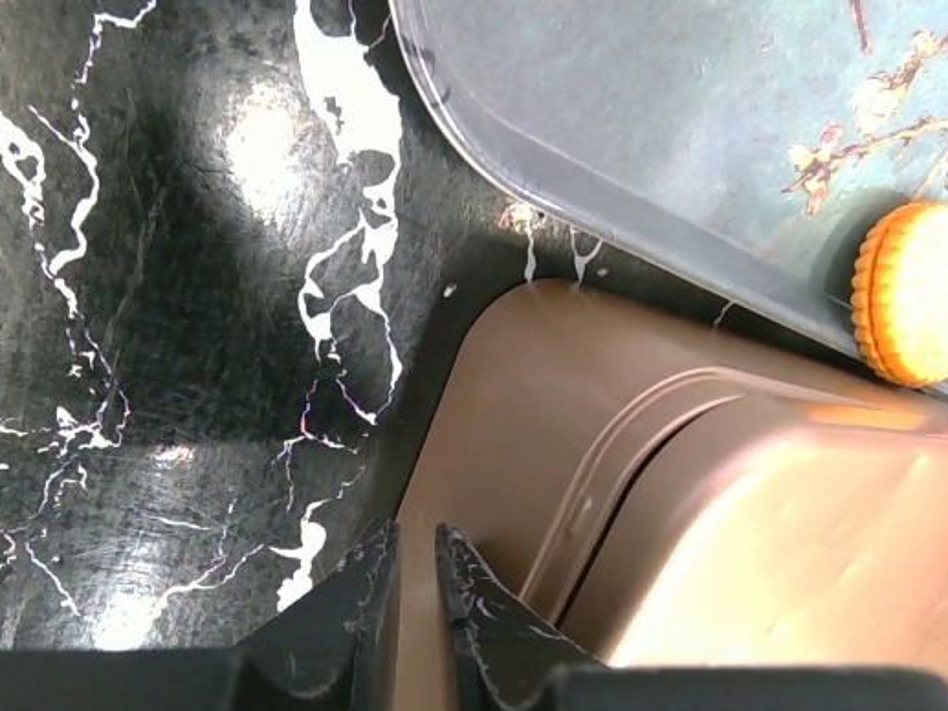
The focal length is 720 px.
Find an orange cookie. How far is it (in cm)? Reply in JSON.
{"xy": [917, 301], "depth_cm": 17.8}
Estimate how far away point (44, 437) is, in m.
0.136
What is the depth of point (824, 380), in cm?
16.3
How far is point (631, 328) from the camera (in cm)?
13.9
